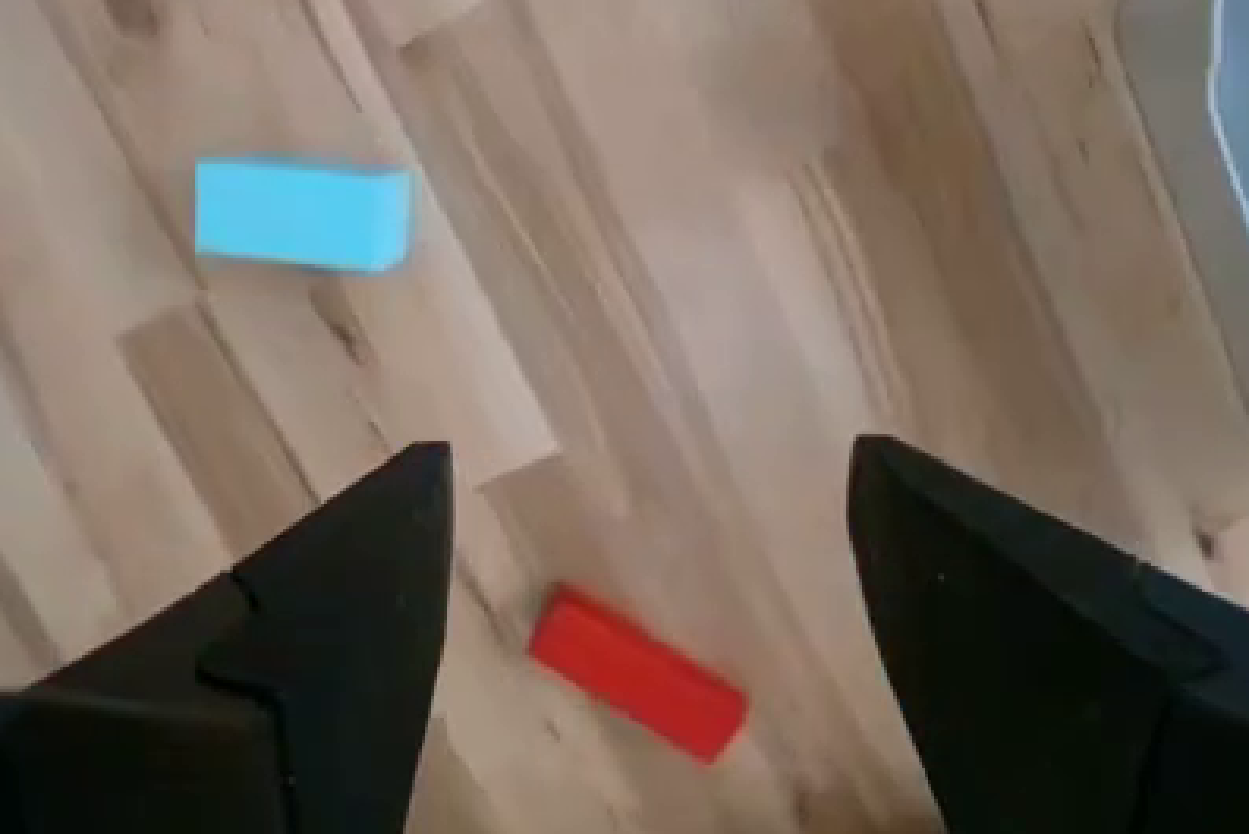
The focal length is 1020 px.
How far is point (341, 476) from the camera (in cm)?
36.6
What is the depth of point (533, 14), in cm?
32.3
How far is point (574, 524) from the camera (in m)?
0.357
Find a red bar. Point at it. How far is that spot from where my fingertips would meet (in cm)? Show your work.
Where the fingertips would meet: pixel (666, 478), depth ≈ 10.9 cm
Red bar: pixel (593, 646), depth ≈ 35.0 cm
Forward = object depth − fingertip depth = 35.0 − 10.9 = 24.1 cm
Right of the fingertips ≈ -0.2 cm
Down from the fingertips ≈ 9.9 cm
Straight-line distance = √(forward² + right² + down²) = √(24.1² + (-0.2)² + 9.9²) = 26.1 cm
